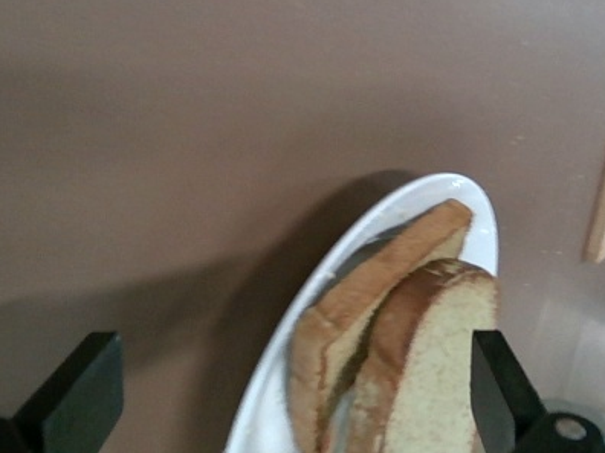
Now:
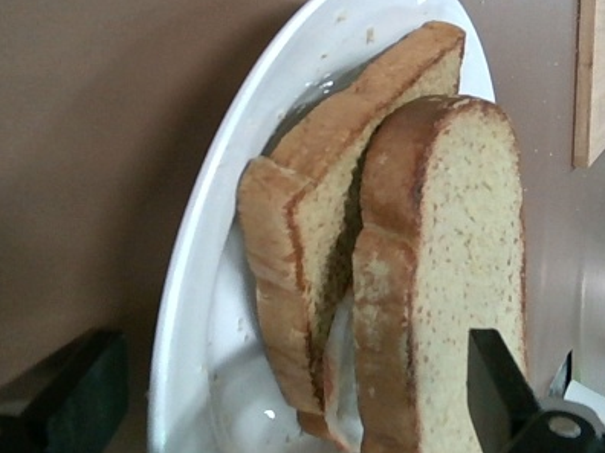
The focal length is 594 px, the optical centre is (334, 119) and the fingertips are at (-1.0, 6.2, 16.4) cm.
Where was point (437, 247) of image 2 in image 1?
[414, 379]
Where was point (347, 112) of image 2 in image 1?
[374, 278]
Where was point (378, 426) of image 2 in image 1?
out of view
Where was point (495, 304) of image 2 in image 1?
[454, 412]
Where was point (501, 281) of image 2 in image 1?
[463, 395]
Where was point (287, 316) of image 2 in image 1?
[308, 401]
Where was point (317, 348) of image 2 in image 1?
[323, 421]
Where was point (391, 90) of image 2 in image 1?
[408, 262]
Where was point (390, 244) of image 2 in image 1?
[382, 374]
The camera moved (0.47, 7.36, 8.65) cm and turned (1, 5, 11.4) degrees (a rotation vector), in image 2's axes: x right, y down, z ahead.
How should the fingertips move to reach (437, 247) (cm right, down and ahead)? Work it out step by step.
Same point in image 1: (414, 379)
Lens distortion: small
With the camera's turn undone = (414, 379) rotated by (-1, -5, -11.4) degrees = (413, 372)
Parallax in y = 372 - 247 = 125 px
Pixels from centre = 372 - 119 = 253 px
Depth = (focal length * move down - pixels from centre * move ahead) / parallax = (594 * 7.36 - 253 * 8.65) / 125 = (4371.84 - 2188.45) / 125 = 2183.39 / 125 = 17.5 cm
Right of the camera = (x - centre x) * depth / focal length = (437 - 334) * 17.5 / 594 = 3.0 cm
Down from the camera = (y - centre y) * depth / focal length = (247 - 119) * 17.5 / 594 = 3.8 cm
From the fingertips = (right, down, depth) - fingertips = (3.0, 3.8, 17.5) - (-1.0, 6.2, 16.4) = (4.0, -2.4, 1.1) cm
Would the fingertips close on that exact spot? no
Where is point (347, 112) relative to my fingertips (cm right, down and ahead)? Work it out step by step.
Same point in image 1: (374, 278)
Lens distortion: small
With the camera's turn undone = (374, 278) rotated by (-1, -5, -11.4) degrees = (354, 282)
Parallax in y = 282 - 112 = 170 px
Pixels from centre = 282 - 119 = 163 px
Depth = (focal length * move down - pixels from centre * move ahead) / parallax = (594 * 7.36 - 163 * 8.65) / 170 = (4371.84 - 1409.95) / 170 = 2961.89 / 170 = 17.4 cm
Right of the camera = (x - centre x) * depth / focal length = (347 - 334) * 17.4 / 594 = 0.4 cm
Down from the camera = (y - centre y) * depth / focal length = (112 - 119) * 17.4 / 594 = -0.2 cm
From the fingertips = (right, down, depth) - fingertips = (0.4, -0.2, 17.4) - (-1.0, 6.2, 16.4) = (1.4, -6.4, 1.0) cm
Would the fingertips close on that exact spot? no
